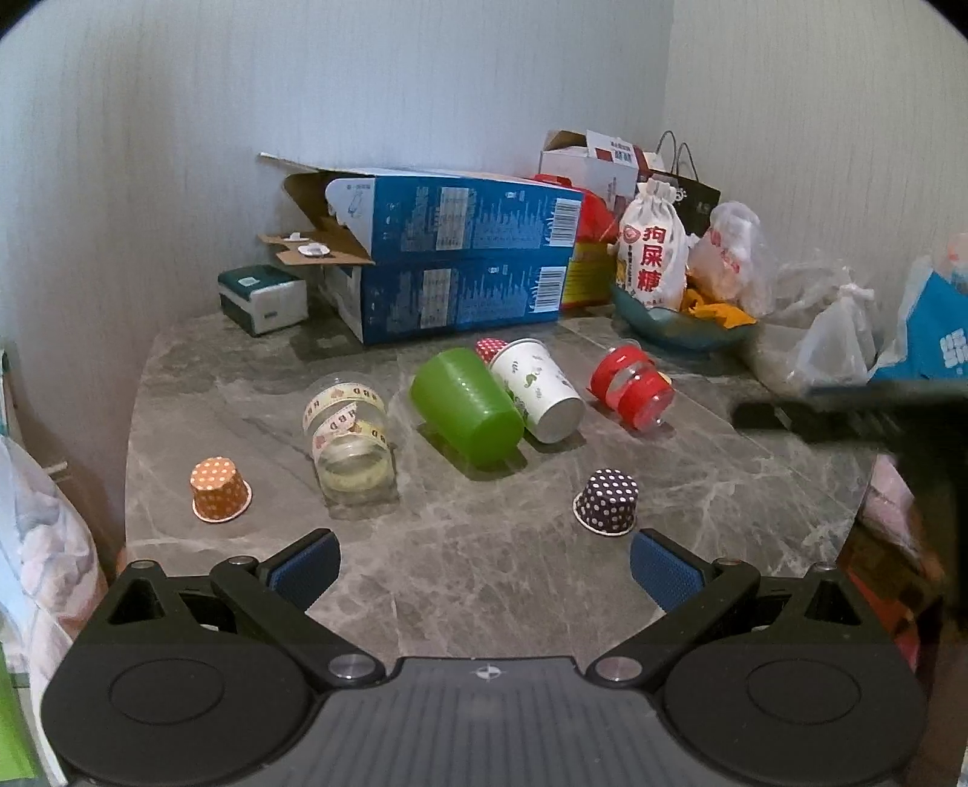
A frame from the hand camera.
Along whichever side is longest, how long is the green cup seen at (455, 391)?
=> 3.9 inches
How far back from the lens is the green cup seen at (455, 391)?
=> 13.6 inches
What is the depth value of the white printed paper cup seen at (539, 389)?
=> 14.9 inches
